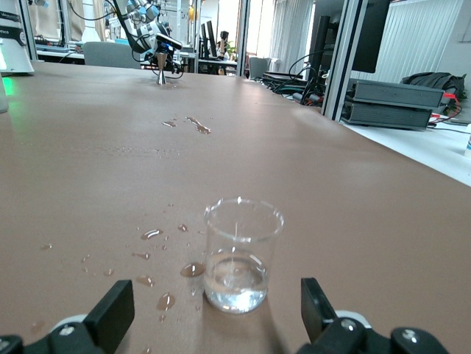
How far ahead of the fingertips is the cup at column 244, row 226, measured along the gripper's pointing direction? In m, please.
About 0.072 meters

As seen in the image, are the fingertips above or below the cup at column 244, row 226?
Below

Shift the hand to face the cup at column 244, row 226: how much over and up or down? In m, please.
Right by 0.018 meters, up by 0.012 meters

